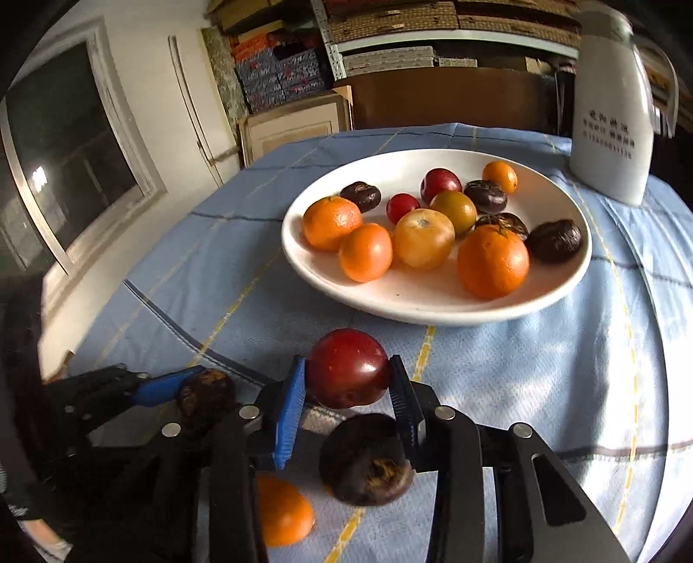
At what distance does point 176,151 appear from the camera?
957 millimetres

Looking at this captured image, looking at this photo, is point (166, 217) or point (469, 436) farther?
point (166, 217)

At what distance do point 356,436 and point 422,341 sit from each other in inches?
3.09

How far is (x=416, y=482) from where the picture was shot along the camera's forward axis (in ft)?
0.332

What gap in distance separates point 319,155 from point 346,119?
719mm

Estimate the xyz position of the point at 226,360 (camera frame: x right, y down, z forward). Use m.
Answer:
(-0.089, 0.048, 0.177)

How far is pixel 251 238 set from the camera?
29.0 centimetres

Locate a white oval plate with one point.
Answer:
(433, 312)

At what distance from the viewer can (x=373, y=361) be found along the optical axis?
0.386 ft

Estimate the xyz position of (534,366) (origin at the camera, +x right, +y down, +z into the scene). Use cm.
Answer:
(10.6, 4.1, 12.1)

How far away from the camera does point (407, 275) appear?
0.587ft

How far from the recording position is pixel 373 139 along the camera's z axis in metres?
0.460

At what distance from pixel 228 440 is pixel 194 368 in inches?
5.26

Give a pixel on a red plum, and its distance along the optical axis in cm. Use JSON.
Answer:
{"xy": [347, 368], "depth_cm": 11.5}

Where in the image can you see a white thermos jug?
(611, 126)

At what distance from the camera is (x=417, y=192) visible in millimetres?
263

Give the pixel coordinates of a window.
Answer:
(65, 152)

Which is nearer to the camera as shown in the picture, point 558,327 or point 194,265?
point 558,327

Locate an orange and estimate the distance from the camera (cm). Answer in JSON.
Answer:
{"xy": [282, 511], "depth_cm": 7.9}

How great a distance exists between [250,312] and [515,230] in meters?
0.212

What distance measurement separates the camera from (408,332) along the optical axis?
16.1cm

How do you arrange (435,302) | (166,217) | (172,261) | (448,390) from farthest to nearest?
(166,217)
(172,261)
(435,302)
(448,390)
